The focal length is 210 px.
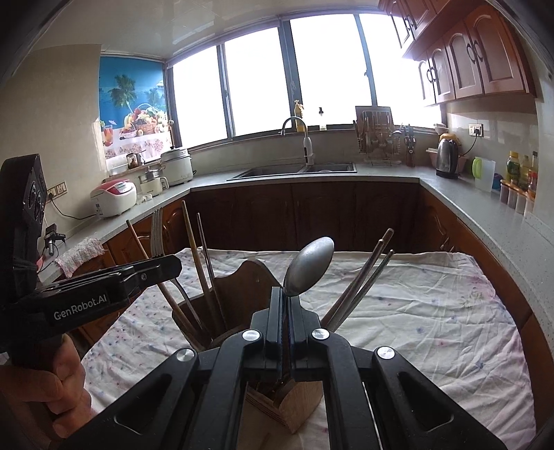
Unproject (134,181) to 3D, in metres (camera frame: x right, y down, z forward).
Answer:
(-1.065, -0.409, 1.240)

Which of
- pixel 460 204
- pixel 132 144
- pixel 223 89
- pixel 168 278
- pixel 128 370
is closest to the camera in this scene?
pixel 168 278

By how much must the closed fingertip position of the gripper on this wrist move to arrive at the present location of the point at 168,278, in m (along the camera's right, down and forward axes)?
(-0.088, -0.005, 0.016)

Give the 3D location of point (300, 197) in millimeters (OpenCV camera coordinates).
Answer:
(104, -226, 1178)

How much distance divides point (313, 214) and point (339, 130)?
29.70 inches

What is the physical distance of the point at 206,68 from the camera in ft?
5.143

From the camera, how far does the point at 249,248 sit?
56.89 inches

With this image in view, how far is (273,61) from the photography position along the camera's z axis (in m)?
1.437

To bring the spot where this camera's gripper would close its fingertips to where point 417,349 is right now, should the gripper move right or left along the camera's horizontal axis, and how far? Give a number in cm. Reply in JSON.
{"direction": "right", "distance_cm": 19.7}

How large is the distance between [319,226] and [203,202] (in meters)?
0.786

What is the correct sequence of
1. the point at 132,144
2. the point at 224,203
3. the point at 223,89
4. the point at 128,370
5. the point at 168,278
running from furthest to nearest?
1. the point at 223,89
2. the point at 132,144
3. the point at 224,203
4. the point at 128,370
5. the point at 168,278

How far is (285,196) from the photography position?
3.942 feet

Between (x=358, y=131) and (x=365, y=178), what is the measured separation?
0.478 metres

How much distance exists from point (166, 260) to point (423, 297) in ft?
1.319

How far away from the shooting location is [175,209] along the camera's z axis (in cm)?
124.1

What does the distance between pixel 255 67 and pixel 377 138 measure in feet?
4.289

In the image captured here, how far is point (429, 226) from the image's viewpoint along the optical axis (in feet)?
2.676

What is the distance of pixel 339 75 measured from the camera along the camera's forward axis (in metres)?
1.365

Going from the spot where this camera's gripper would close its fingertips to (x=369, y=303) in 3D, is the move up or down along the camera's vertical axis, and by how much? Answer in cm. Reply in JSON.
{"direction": "down", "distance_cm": 7.9}

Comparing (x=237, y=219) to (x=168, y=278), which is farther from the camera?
(x=237, y=219)

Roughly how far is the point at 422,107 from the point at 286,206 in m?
1.357

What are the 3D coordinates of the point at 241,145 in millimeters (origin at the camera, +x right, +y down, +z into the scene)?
(-352, -806, 1718)

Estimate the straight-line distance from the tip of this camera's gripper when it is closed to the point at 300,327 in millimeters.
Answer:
44

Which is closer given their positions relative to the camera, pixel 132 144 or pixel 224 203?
pixel 224 203

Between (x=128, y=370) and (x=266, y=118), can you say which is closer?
(x=128, y=370)

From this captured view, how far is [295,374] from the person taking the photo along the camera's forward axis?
6.8cm

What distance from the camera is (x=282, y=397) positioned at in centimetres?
10.9
